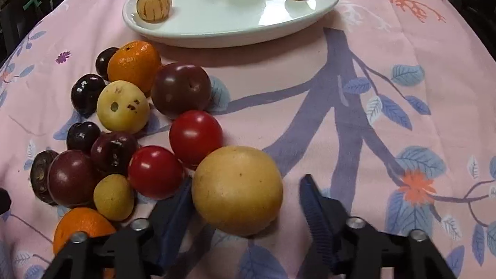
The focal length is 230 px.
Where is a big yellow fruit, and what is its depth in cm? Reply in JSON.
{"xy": [236, 182], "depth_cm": 9.7}
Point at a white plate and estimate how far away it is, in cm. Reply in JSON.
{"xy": [207, 17], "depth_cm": 22.4}
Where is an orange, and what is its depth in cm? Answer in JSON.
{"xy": [136, 62], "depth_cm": 15.1}
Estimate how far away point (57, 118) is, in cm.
16.5
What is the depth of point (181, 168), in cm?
11.8
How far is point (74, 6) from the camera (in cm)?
34.3
